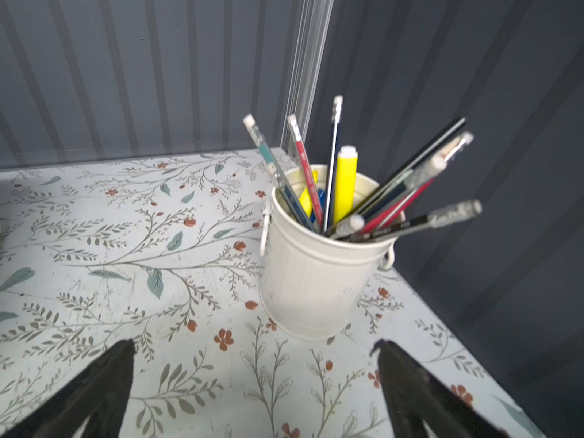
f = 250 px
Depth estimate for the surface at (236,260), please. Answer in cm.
27.7 centimeters.
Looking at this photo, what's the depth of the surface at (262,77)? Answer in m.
0.437 meters.
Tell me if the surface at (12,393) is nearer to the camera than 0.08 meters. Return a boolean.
False
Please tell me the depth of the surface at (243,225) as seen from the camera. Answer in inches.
12.7 inches.
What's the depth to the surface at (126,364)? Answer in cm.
8.4 centimeters.
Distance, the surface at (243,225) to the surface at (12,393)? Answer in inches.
9.5 inches.
